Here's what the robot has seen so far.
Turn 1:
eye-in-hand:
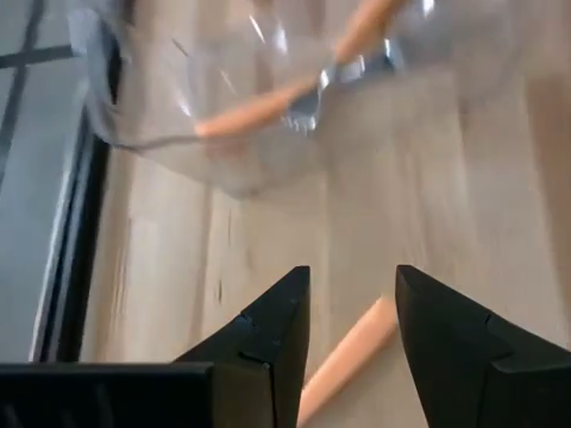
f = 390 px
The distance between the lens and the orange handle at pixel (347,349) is 23.0 centimetres.
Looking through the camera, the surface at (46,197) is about 155.1 centimetres away.
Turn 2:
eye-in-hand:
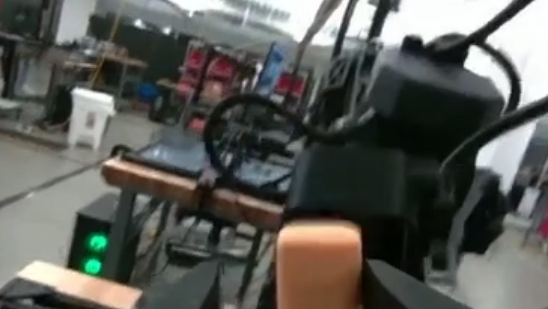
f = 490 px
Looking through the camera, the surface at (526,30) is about 473.0 centimetres away.
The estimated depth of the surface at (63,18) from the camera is 540.1 centimetres.
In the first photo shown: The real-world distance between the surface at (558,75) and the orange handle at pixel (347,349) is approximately 22.3 centimetres.
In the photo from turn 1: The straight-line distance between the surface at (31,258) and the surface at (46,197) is 23.8 centimetres.
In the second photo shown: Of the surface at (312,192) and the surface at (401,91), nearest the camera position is the surface at (312,192).
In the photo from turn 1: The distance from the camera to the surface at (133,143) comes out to 32.6 centimetres.
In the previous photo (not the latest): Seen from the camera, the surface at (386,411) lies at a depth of 21.5 centimetres.
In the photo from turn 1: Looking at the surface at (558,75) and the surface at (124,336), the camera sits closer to the surface at (558,75).
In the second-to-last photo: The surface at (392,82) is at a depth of 27.0 centimetres.
